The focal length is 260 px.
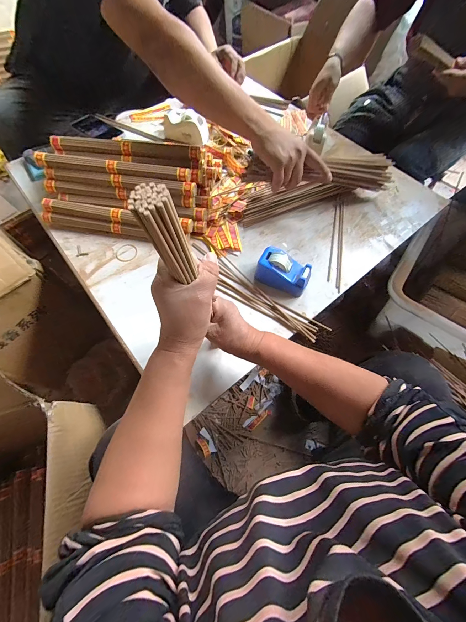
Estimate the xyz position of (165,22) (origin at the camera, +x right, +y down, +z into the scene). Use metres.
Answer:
(-0.112, -0.475, 0.426)

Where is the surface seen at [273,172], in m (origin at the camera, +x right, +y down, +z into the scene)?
(0.077, -0.265, 0.497)

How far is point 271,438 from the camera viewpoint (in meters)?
0.789

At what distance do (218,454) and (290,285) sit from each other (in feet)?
1.828

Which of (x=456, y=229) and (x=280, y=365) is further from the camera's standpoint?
(x=456, y=229)

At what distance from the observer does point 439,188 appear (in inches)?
47.28

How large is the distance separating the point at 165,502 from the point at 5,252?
24.71 inches

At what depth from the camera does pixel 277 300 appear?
49.4 cm

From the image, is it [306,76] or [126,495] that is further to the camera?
[306,76]

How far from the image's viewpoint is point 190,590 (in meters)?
0.203

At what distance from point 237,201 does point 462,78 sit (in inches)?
24.42

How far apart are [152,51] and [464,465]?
0.730m

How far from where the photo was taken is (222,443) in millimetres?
767

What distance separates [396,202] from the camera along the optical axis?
615mm

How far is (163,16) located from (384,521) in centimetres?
71.7

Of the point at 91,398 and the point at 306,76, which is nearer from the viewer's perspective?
the point at 91,398

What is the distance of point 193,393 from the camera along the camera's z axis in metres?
0.425

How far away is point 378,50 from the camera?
1.436 m

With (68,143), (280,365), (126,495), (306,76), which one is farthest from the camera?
(306,76)

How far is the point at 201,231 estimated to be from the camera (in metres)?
0.550

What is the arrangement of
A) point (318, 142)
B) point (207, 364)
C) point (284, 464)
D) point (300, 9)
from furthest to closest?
point (300, 9) > point (284, 464) > point (318, 142) > point (207, 364)

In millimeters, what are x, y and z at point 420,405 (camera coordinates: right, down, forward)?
(199, 100, 274)

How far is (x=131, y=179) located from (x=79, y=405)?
45.2cm
